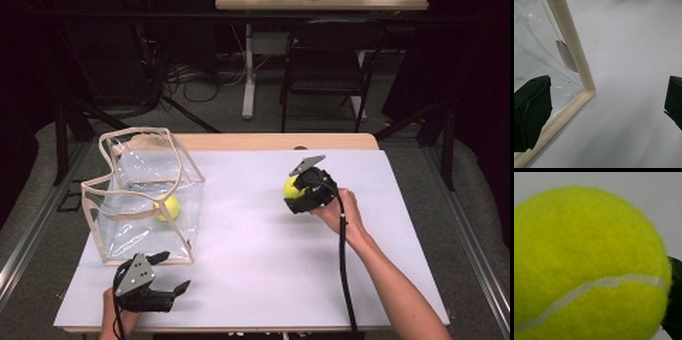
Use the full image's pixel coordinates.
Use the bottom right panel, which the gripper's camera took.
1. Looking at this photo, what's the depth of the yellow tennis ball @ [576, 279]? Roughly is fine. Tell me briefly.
The depth is 6 cm.
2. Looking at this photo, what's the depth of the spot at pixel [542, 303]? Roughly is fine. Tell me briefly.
The depth is 6 cm.
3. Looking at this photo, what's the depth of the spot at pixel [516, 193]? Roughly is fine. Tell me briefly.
The depth is 20 cm.
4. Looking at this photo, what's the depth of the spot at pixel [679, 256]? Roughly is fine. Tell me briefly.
The depth is 24 cm.
